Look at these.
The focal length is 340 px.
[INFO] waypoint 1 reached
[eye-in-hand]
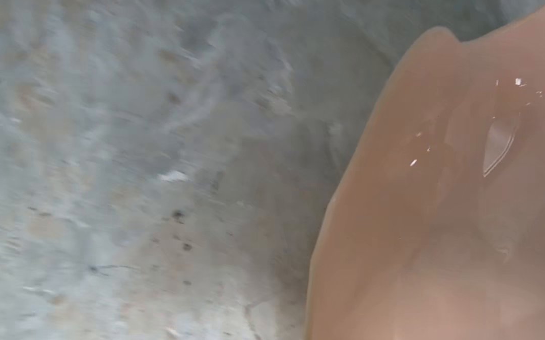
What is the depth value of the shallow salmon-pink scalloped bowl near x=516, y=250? 7 in
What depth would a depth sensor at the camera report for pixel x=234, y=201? 6 in
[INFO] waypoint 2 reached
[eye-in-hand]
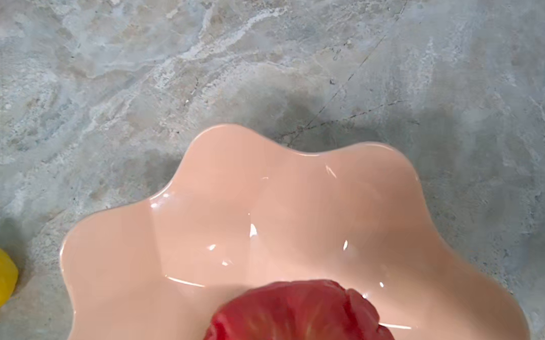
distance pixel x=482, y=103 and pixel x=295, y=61 6 in
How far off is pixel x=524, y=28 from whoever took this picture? 10 in
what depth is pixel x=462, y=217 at 9 in
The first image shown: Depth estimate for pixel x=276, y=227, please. 7 in
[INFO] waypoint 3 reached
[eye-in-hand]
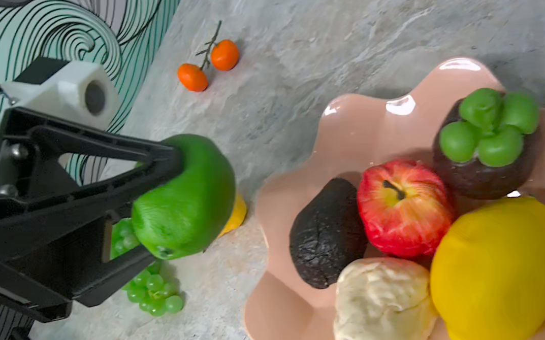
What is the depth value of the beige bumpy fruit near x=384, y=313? 7 in
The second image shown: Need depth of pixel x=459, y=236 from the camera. 9 in
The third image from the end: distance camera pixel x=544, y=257 7 in
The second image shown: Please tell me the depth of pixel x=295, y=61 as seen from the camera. 11 in
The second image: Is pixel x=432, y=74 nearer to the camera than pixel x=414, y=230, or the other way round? pixel x=414, y=230
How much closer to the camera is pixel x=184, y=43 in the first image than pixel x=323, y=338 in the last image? 3 in
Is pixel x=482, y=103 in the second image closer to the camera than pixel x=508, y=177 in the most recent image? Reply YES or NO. NO
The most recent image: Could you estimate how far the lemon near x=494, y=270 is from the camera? 6 in
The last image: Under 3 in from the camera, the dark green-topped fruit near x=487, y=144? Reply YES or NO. NO
